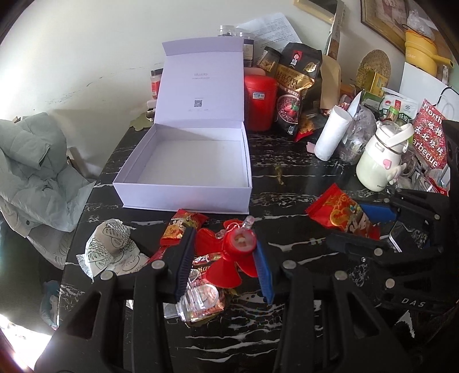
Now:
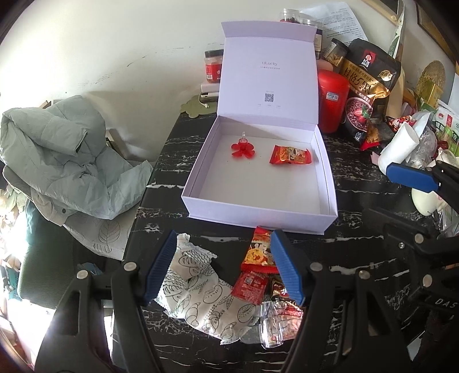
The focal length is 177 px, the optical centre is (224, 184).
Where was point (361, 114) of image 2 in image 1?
[290, 108]
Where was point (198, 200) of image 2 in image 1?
[127, 185]
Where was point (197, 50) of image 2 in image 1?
[147, 70]
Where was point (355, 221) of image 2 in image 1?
[286, 201]
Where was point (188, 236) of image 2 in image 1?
[121, 222]
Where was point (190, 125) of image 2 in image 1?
[135, 136]
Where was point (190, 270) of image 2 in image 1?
[111, 240]
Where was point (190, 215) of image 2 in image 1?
[124, 205]
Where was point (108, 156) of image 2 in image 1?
[68, 173]
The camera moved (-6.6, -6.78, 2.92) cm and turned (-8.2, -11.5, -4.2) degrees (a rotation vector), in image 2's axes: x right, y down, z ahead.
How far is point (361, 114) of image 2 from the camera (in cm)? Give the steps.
Match in image 1: (290, 108)
Lens distortion: too large to triangulate
Depth ≈ 30.8 cm
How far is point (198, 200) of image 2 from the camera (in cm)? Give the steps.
Match in image 1: (127, 185)
Lens distortion: too large to triangulate
Depth ≈ 23.9 cm
